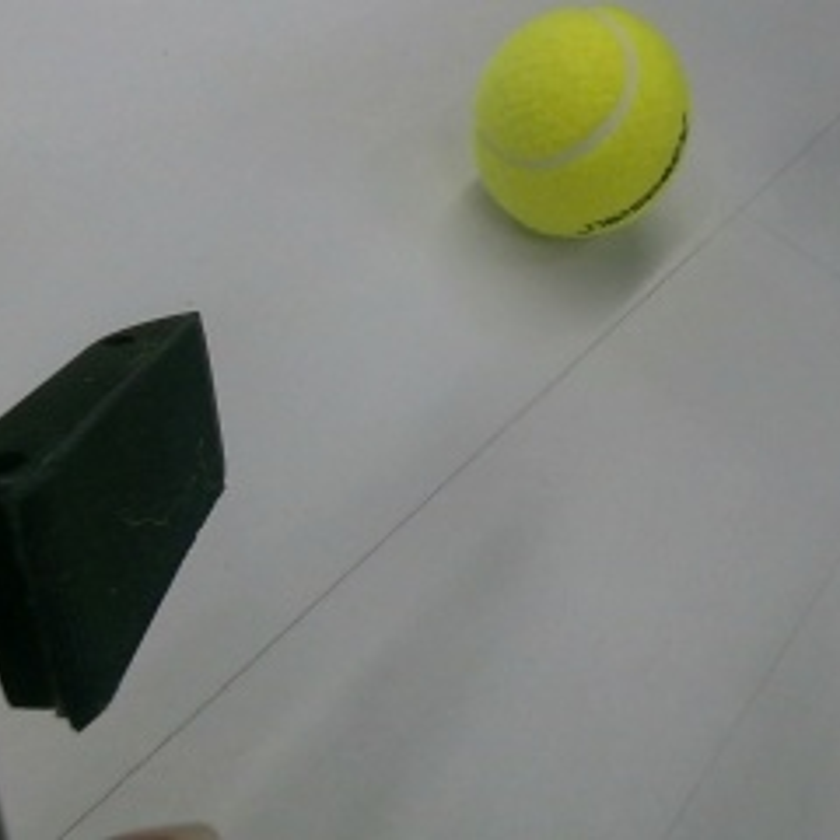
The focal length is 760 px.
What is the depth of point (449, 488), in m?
0.199
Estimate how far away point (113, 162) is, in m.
0.239
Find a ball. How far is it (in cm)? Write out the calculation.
Location: (582, 117)
Edge pixels: (474, 122), (687, 122)
Size in pixels = 687 - 474 = 213 px
Physical size ≈ 6.1 cm
Distance from the camera = focal length * physical size / size in pixels = 760 * 6.1 / 213 = 21.8 cm
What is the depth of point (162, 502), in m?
0.085
